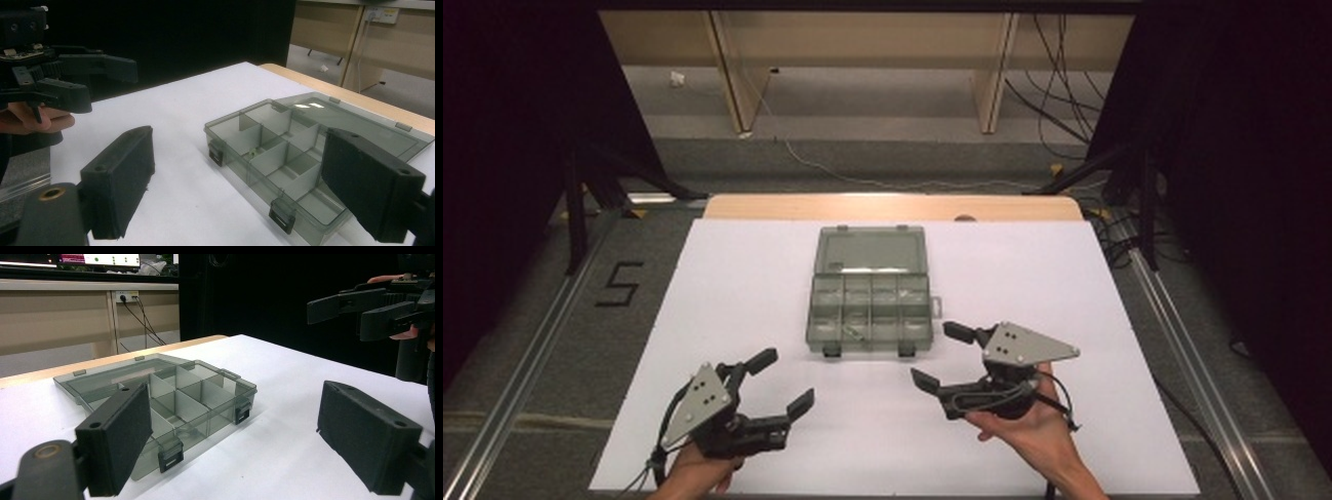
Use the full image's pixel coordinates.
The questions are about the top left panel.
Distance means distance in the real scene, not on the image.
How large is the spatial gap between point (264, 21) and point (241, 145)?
1010 mm

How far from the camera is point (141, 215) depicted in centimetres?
24.7

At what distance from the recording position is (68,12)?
527mm

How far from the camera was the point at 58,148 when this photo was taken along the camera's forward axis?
0.354 m

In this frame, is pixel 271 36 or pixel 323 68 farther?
pixel 323 68

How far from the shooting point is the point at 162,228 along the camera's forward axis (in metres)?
0.233

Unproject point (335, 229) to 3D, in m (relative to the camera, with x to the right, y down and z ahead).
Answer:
(0.107, 0.096, 0.199)

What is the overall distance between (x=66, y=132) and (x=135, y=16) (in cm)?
40.1

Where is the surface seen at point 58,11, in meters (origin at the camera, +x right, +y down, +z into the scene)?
(-0.370, -0.261, 0.515)

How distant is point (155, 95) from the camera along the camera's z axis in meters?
0.497

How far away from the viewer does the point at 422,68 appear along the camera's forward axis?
1.268 metres

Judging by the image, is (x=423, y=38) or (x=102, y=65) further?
(x=423, y=38)

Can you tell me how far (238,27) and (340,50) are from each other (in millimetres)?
1136

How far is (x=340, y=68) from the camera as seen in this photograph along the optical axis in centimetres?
231.8

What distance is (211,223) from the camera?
0.767 ft

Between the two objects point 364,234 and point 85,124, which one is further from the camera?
point 85,124

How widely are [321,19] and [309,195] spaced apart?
1835 mm
